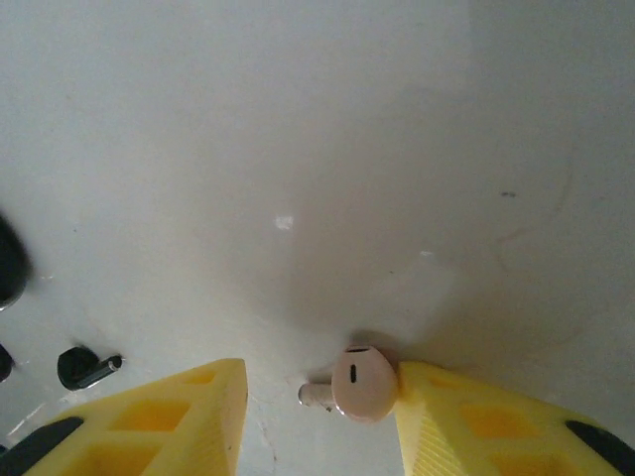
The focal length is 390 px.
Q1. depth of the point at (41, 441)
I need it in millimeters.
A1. 57 millimeters

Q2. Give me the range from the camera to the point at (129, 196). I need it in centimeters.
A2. 9.9 centimeters

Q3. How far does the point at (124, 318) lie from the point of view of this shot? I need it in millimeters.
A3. 133 millimeters

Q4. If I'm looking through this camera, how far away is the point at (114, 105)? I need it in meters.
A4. 0.085 meters

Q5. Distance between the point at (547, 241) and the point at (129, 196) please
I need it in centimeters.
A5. 9.3 centimeters

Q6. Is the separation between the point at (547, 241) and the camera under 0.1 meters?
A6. yes

